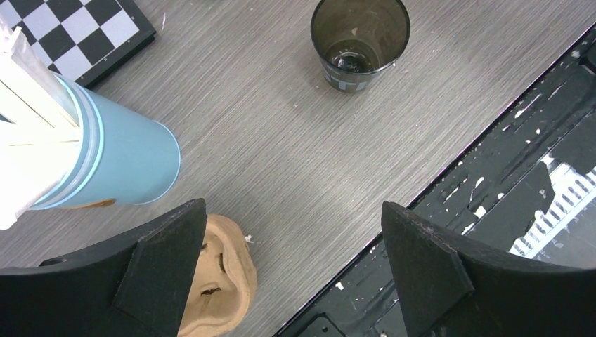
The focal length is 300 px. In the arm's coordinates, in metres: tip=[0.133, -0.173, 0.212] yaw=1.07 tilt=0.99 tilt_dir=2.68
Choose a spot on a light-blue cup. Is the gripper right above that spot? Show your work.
Light-blue cup: pixel (125, 170)
Going straight down, the gripper lands at: (305, 206)
Error right in the image ≈ -0.156 m
Error up in the image ≈ 0.031 m
Image right, in the arm's axes = (cos(yaw), sin(yaw)) = (cos(1.07), sin(1.07)) = (0.480, 0.877)
Image up, in the arm's axes = (-sin(yaw), cos(yaw)) = (-0.877, 0.480)
Move = error right × image right + error up × image up = -0.156 × (0.480, 0.877) + 0.031 × (-0.877, 0.480) = (-0.102, -0.122) m
New position = tip + move = (0.133, -0.173) + (-0.102, -0.122) = (0.031, -0.295) m
Distance to move = √((-0.102)² + (-0.122)²) = 0.159 m
Lined up (within 0.02 m)? 0.159 ≥ 0.02, so no
